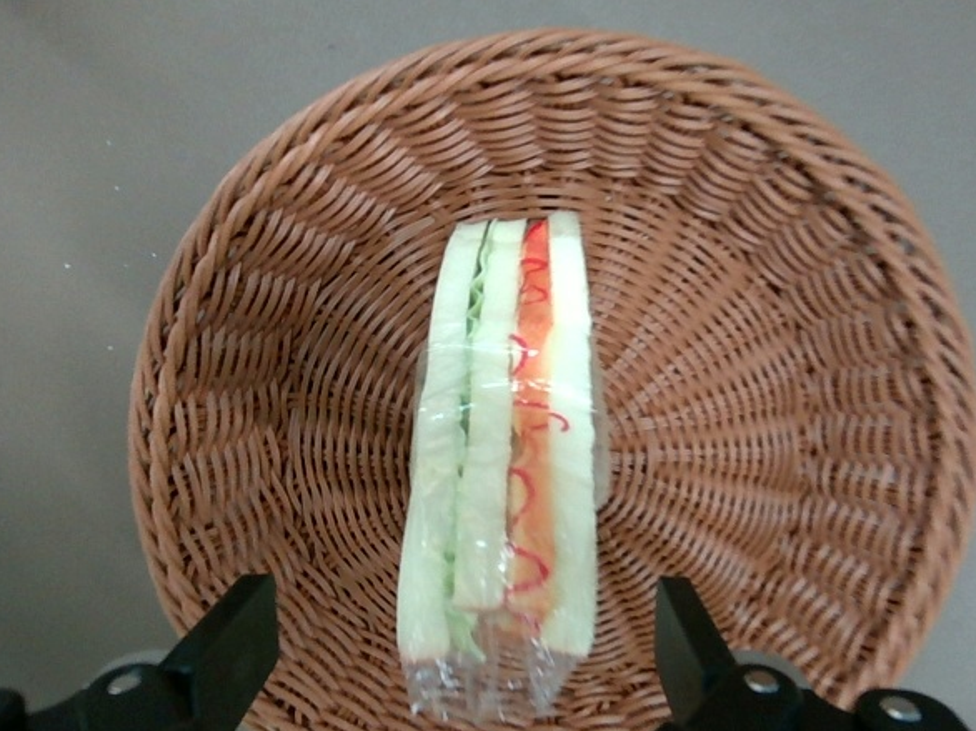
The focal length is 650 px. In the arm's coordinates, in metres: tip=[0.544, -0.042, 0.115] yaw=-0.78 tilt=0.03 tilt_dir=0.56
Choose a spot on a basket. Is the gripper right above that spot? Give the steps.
Basket: at (783, 373)
Going straight down, the gripper lands at: (471, 586)
Error right in the picture ≈ 0.119 m
Error up in the picture ≈ 0.040 m
Picture right, in the arm's axes = (cos(yaw), sin(yaw)) = (cos(-0.78), sin(-0.78)) = (0.711, -0.703)
Picture up, in the arm's axes = (-sin(yaw), cos(yaw)) = (0.703, 0.711)
Move = error right × picture right + error up × picture up = 0.119 × (0.711, -0.703) + 0.040 × (0.703, 0.711) = (0.113, -0.055) m
Target = tip + move = (0.544, -0.042) + (0.113, -0.055) = (0.657, -0.097) m
Length of the move = √(0.113² + (-0.055)²) = 0.126 m
Lined up (within 0.02 m)? 0.126 ≥ 0.02, so no
